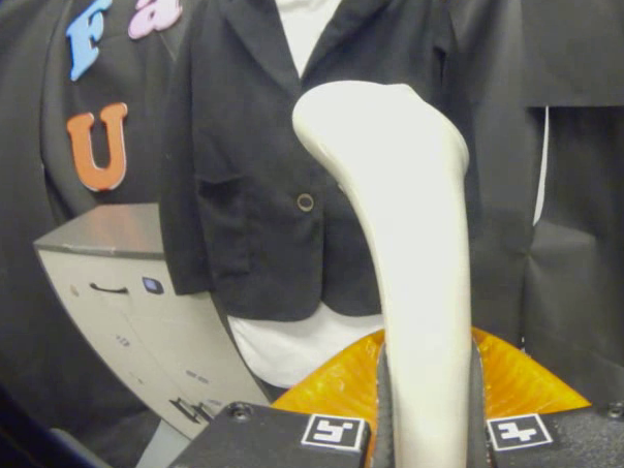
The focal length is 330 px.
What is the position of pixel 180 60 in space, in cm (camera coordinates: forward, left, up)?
(45.2, 25.4, 30.2)

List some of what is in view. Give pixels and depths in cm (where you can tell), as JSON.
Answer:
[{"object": "white shirt", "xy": [307, 12], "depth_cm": 40.3}, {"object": "black blazer", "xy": [260, 162], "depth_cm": 45.2}, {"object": "white garment steamer", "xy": [411, 254]}]

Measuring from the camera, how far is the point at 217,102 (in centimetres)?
44.9

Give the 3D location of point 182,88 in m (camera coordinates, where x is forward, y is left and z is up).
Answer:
(0.461, 0.234, 0.246)

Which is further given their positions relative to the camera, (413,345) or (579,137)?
(579,137)

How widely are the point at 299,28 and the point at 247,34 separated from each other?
0.08 m

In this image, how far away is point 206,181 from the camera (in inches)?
19.01

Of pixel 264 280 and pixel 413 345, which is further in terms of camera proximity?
pixel 264 280

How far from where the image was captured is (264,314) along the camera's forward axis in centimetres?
51.1

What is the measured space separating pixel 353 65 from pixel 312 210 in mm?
238

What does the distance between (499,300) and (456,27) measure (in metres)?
1.02

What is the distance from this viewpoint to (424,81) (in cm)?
40.5

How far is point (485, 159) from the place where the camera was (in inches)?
35.41

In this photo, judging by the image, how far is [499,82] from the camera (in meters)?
0.79

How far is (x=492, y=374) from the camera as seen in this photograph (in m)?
0.09

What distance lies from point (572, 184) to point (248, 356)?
3.037ft

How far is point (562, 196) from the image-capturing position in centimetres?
72.8

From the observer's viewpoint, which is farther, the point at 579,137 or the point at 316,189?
the point at 579,137
